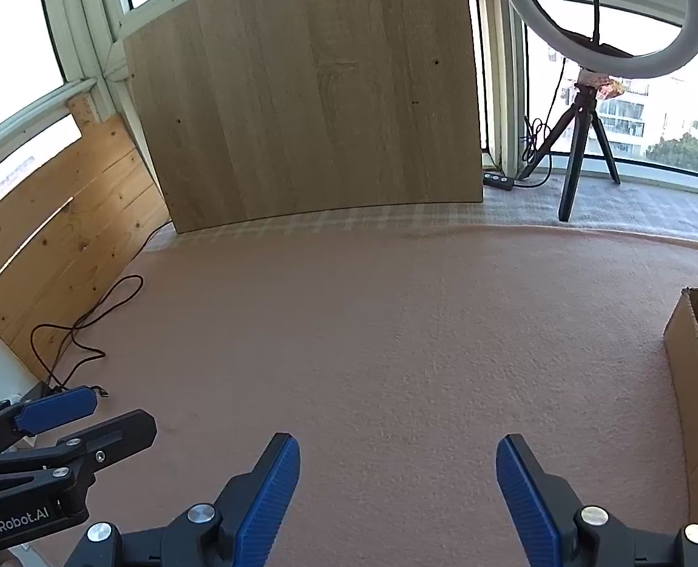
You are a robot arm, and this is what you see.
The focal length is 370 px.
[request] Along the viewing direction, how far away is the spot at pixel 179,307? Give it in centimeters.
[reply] 45.0 cm
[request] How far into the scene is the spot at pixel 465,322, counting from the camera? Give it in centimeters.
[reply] 32.3 cm
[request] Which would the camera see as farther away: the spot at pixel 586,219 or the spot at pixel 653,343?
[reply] the spot at pixel 586,219
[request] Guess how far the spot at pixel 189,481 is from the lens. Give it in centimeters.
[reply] 27.2 cm
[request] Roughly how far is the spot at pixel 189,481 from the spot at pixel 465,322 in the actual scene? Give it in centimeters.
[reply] 28.3 cm
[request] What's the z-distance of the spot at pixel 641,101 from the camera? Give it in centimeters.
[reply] 43.0 cm
